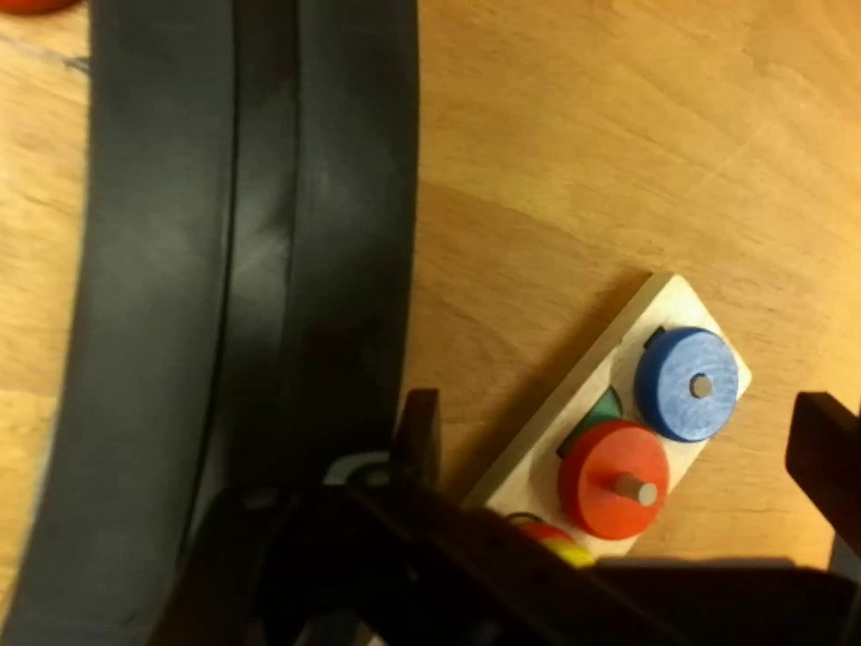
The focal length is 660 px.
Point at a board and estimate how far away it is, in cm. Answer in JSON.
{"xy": [675, 305], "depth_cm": 21.6}
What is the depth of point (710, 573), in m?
0.094
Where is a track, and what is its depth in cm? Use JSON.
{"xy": [340, 178], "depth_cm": 13.3}
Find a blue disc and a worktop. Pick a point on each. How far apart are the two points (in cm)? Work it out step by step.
Blue disc: pixel (671, 384), depth ≈ 20.4 cm
Worktop: pixel (635, 135), depth ≈ 22.0 cm
Offset in the image plane ≈ 8.2 cm
Depth offset = 22.0 − 20.4 = 1.6 cm
Straight-line distance = √(offset in the image plane² + depth offset²) = √(8.2² + 1.6²) = 8.4 cm
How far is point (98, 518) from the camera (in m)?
0.117
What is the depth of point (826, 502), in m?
0.144
